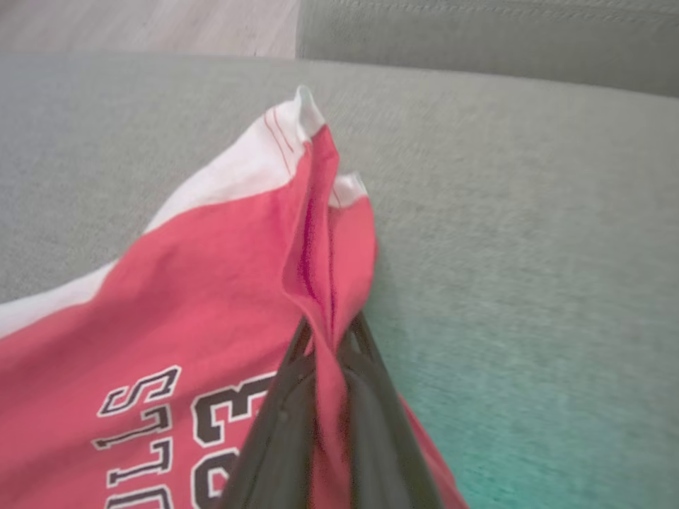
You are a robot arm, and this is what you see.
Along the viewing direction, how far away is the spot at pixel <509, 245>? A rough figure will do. About 13 centimeters.
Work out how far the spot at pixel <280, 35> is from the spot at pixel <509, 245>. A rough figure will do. About 91 centimeters.
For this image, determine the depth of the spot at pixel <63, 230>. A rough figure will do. About 17 centimeters.
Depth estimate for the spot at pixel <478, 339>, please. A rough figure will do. About 12 centimeters.
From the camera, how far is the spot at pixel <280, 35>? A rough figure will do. About 86 centimeters.
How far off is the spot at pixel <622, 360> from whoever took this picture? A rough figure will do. About 11 centimeters.
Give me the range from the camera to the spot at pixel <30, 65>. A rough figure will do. About 28 centimeters.
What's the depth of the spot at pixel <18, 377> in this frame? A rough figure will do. About 11 centimeters.
